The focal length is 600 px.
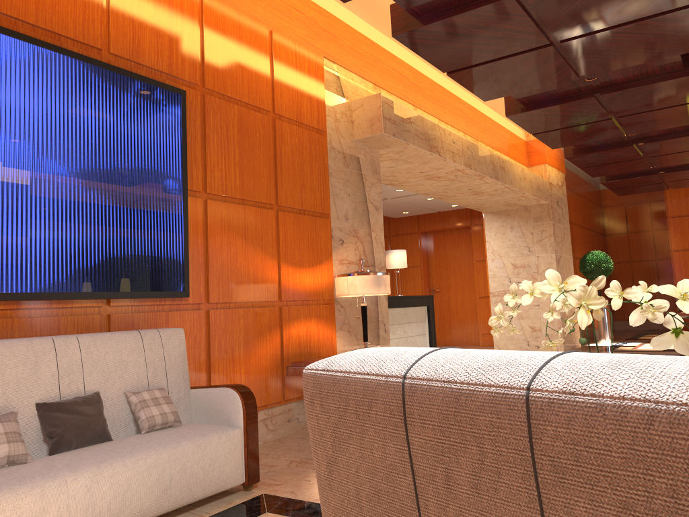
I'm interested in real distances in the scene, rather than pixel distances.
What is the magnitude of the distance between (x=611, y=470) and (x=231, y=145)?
4411mm

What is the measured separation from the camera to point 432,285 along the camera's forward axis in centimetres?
1415

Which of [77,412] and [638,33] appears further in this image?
[638,33]

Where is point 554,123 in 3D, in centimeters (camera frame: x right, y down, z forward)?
(278, -147, 787)

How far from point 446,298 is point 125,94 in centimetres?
1108

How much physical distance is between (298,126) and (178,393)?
8.97 feet

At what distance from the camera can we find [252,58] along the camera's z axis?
4937 millimetres

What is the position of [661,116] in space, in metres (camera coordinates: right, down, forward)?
(4.13, -1.54, 7.78)

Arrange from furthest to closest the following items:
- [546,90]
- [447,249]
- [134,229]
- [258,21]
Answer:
[447,249] → [546,90] → [258,21] → [134,229]

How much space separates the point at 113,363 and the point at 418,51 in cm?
374

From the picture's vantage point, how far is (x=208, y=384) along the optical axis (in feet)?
13.8

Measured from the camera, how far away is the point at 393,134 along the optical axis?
6.19 metres

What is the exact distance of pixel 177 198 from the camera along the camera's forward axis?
4.05 meters

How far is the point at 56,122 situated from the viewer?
338cm

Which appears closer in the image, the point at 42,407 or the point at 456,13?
the point at 42,407

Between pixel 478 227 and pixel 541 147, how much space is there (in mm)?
2608

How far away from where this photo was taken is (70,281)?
11.0 ft

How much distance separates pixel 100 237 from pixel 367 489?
3248 millimetres

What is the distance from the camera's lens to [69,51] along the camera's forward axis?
3.49m

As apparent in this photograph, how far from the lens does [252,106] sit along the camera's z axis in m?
4.91

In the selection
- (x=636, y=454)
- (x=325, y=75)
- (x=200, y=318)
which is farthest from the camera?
(x=325, y=75)

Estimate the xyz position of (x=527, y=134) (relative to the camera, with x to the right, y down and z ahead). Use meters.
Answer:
(3.50, -1.92, 11.43)

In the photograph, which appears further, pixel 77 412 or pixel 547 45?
pixel 547 45
